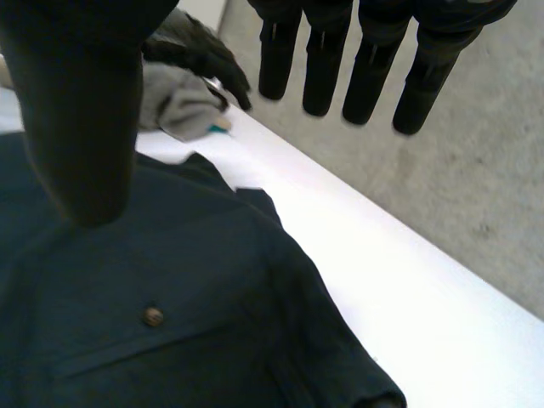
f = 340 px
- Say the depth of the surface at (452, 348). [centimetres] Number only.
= 38.1
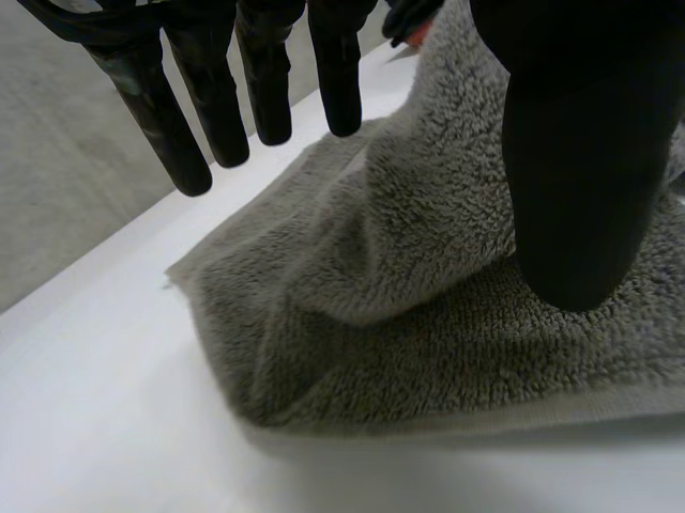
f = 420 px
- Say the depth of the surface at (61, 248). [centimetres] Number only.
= 56.2
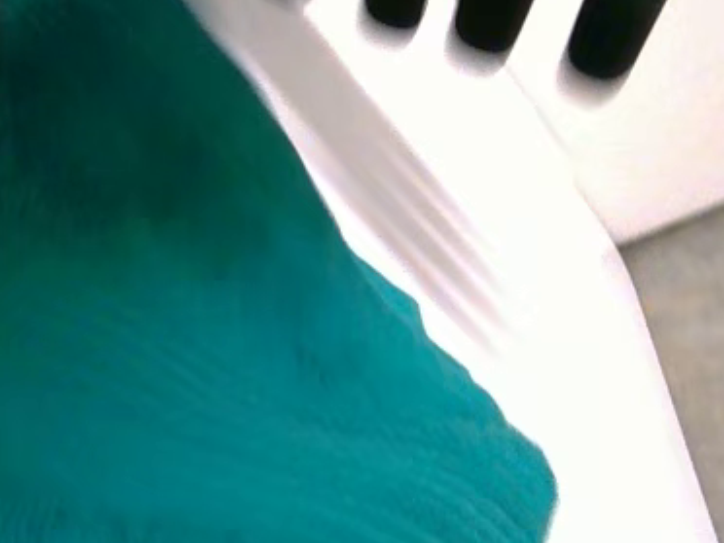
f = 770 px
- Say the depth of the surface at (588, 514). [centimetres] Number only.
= 40.4
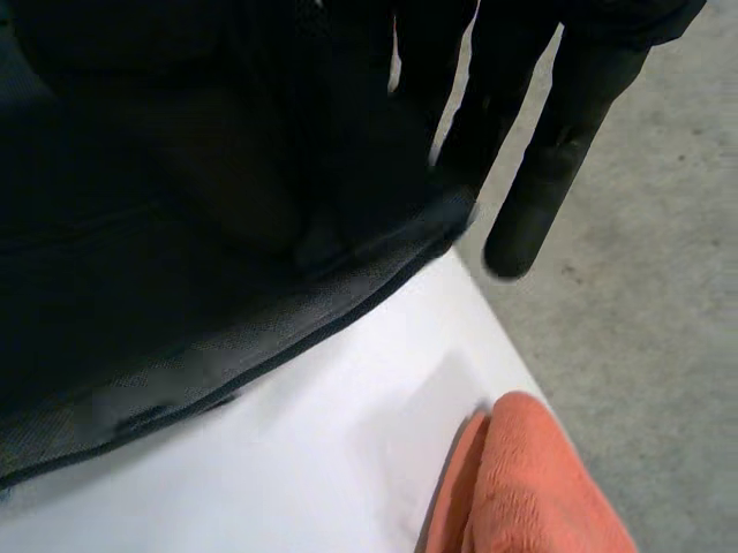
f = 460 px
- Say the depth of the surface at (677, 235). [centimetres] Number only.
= 49.5
